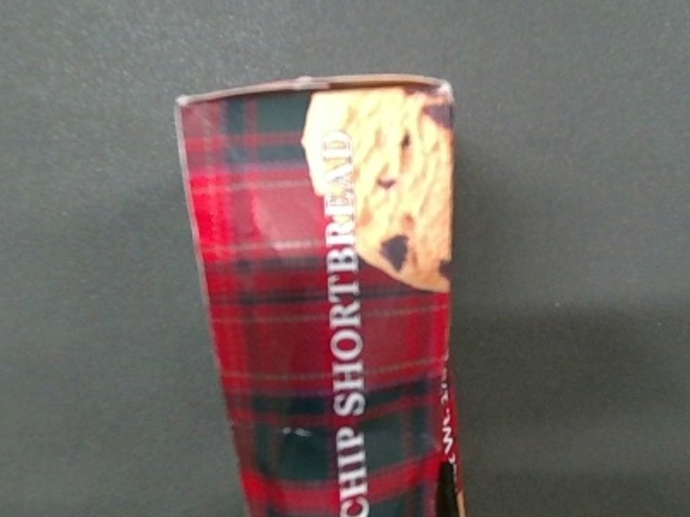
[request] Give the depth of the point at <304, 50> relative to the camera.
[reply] 17.7 centimetres
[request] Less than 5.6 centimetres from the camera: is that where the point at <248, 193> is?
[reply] no
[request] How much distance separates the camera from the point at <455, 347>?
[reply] 18.2 centimetres
